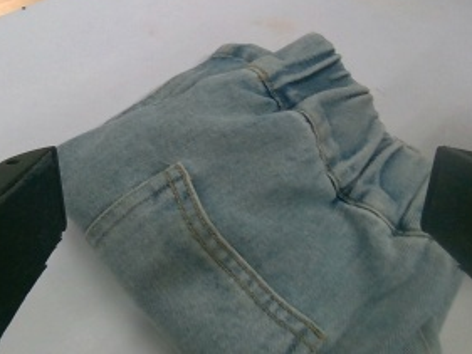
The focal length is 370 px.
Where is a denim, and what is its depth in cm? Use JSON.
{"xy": [244, 187], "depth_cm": 16.3}
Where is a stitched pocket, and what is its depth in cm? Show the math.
Location: (209, 299)
Edges: (157, 325), (240, 256)
Span in the image = √((240 − 157)² + (325 − 256)²) = 108 px
Physical span ≈ 4.4 cm
Depth = focal length × physical span ÷ span in the image = 370 × 4.4 ÷ 108 = 15.1 cm
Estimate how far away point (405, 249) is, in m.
0.16
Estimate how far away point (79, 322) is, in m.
0.17
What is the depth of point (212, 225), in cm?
14.7
